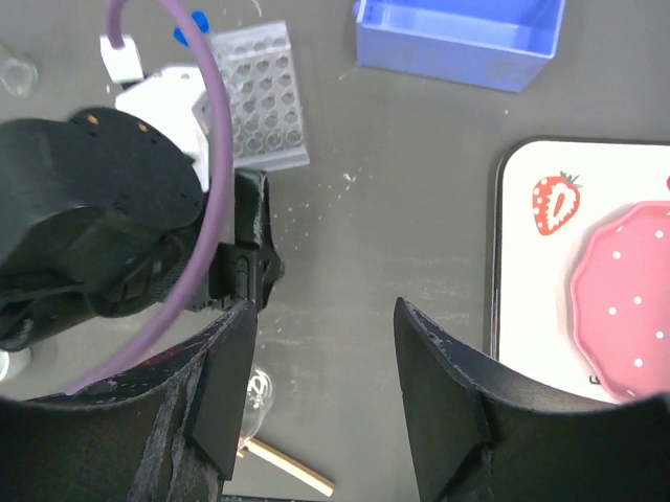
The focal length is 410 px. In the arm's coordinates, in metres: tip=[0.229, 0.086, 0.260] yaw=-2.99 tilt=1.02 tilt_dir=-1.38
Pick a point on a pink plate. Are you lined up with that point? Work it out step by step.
Pink plate: pixel (628, 315)
Spot straight below the gripper: (344, 312)
Offset right in the picture: about 0.261 m
Offset up in the picture: about -0.002 m
Picture right, in the arm's axes = (cos(yaw), sin(yaw)) = (cos(-2.99), sin(-2.99)) = (-0.989, -0.151)
Picture up, in the arm's axes = (-sin(yaw), cos(yaw)) = (0.151, -0.989)
Move = offset right * picture right + offset up * picture up = 0.261 * (-0.989, -0.151) + (-0.002) * (0.151, -0.989) = (-0.258, -0.037) m
Target = tip + move = (0.229, 0.086) + (-0.258, -0.037) = (-0.029, 0.049) m
Distance to move = sqrt((-0.258)^2 + (-0.037)^2) = 0.261 m
Lined up (within 0.02 m)? 0.261 >= 0.02, so no
